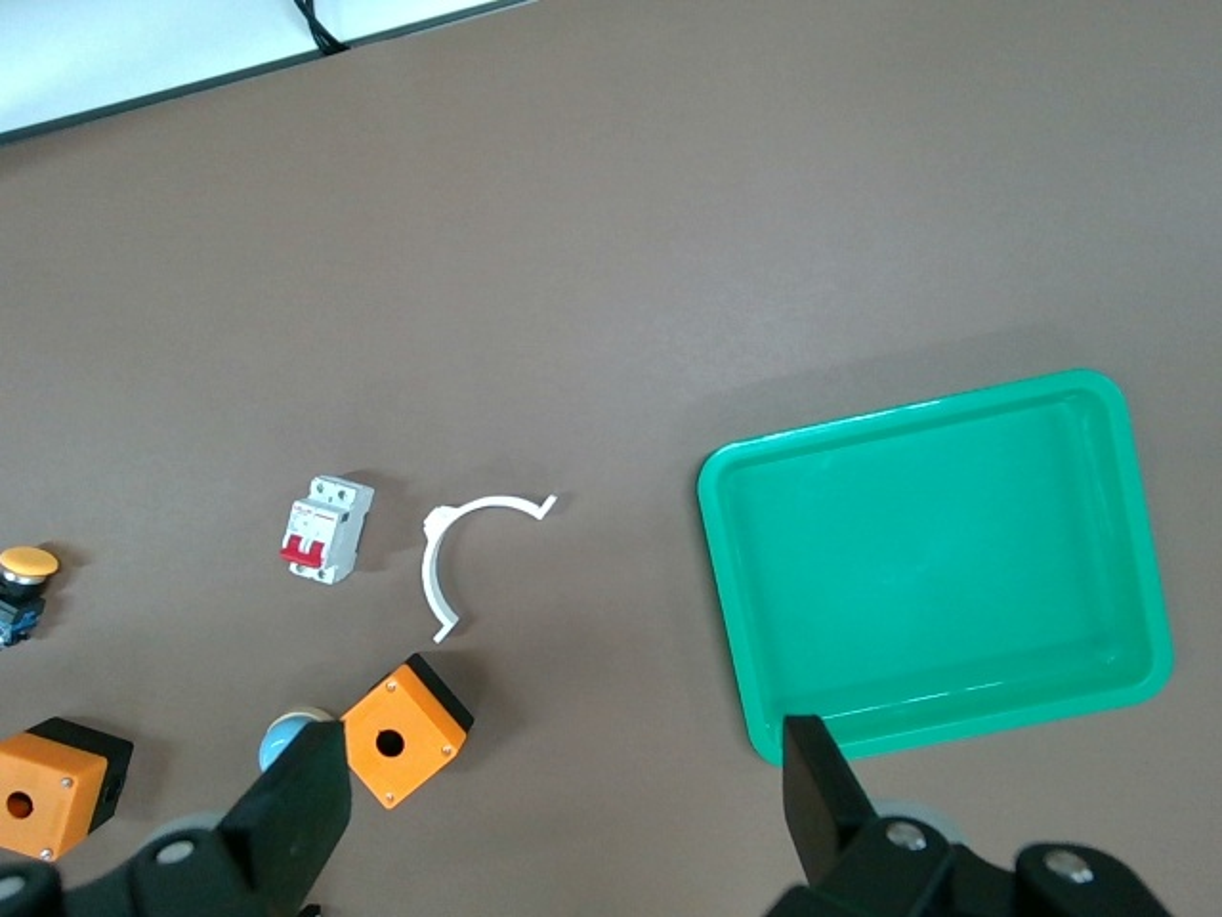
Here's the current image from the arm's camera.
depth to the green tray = 59.6 cm
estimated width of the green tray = 33.1 cm
